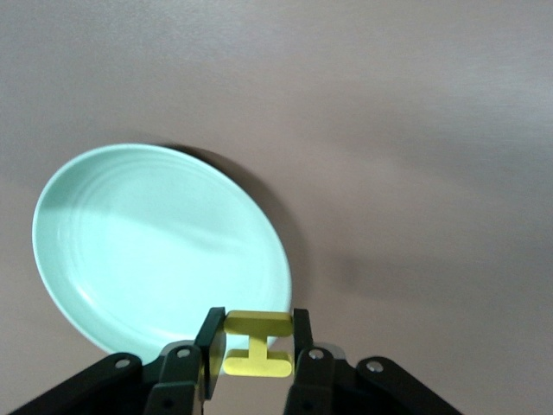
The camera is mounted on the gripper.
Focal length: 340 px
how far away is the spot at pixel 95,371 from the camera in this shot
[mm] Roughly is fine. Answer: 105mm
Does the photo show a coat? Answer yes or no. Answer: No
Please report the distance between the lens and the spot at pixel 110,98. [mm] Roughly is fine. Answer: 230mm
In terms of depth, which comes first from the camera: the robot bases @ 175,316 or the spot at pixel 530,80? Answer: Not in frame
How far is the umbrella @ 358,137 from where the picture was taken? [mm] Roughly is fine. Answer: Not in frame
